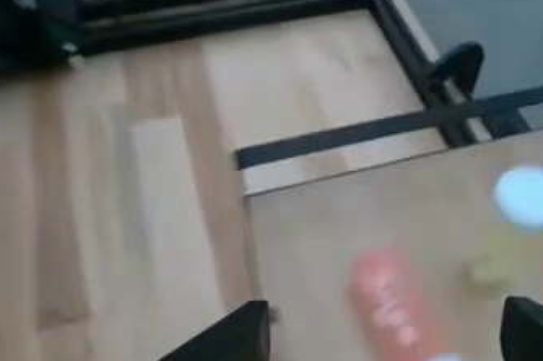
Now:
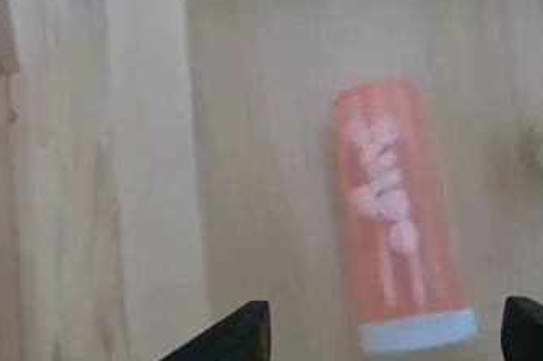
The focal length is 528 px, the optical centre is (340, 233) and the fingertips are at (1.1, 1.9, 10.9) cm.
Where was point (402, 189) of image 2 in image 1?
[400, 308]
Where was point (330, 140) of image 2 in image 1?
[353, 289]
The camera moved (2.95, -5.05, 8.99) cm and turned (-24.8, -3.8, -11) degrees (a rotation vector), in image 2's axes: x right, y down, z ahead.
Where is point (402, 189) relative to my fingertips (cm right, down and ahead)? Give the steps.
Match in image 1: (400, 308)
Lens distortion: small
Without the rotation = (400, 308) rotated by (24.8, 3.8, 11) degrees = (445, 90)
Parallax in y = 90 - 189 = -99 px
Pixels from centre = 90 - 233 = -143 px
Depth = (focal length * move down - pixels from centre * move ahead) / parallax = (528 * (-5.05) - (-143) * 8.99) / (-99) = (-2666.4 - (-1285.57)) / (-99) = -1380.83 / (-99) = 13.9 cm
Right of the camera = (x - centre x) * depth / focal length = (402 - 340) * 13.9 / 528 = 1.6 cm
Down from the camera = (y - centre y) * depth / focal length = (189 - 233) * 13.9 / 528 = -1.2 cm
From the fingertips = (right, down, depth) - fingertips = (1.6, -1.2, 13.9) - (1.1, 1.9, 10.9) = (0.5, -3.1, 3.0) cm
If I closed now, would that point be between the fingertips? no
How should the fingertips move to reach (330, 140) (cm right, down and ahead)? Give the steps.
Match in image 1: (353, 289)
Lens distortion: small
Without the rotation = (353, 289) rotated by (24.8, 3.8, 11) degrees = (401, 60)
Parallax in y = 60 - 140 = -80 px
Pixels from centre = 60 - 233 = -173 px
Depth = (focal length * move down - pixels from centre * move ahead) / parallax = (528 * (-5.05) - (-173) * 8.99) / (-80) = (-2666.4 - (-1555.27)) / (-80) = -1111.13 / (-80) = 13.9 cm
Right of the camera = (x - centre x) * depth / focal length = (330 - 340) * 13.9 / 528 = -0.3 cm
Down from the camera = (y - centre y) * depth / focal length = (140 - 233) * 13.9 / 528 = -2.4 cm
From the fingertips = (right, down, depth) - fingertips = (-0.3, -2.4, 13.9) - (1.1, 1.9, 10.9) = (-1.4, -4.3, 3.0) cm
If I closed now, would that point be between the fingertips? no
